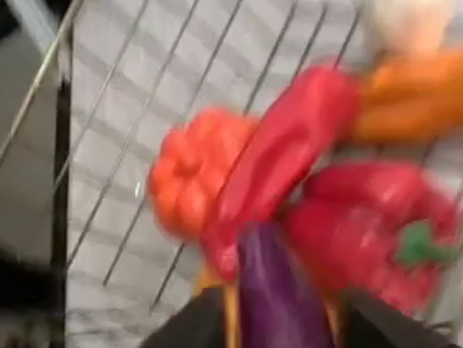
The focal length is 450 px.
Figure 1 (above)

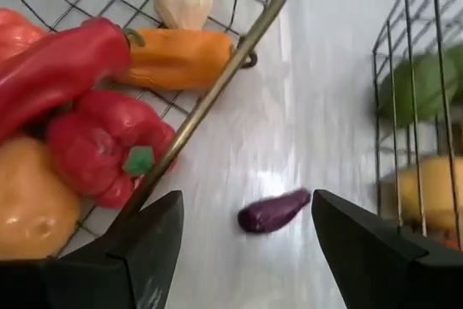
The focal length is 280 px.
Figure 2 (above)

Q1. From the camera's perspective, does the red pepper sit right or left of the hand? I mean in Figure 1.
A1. Right

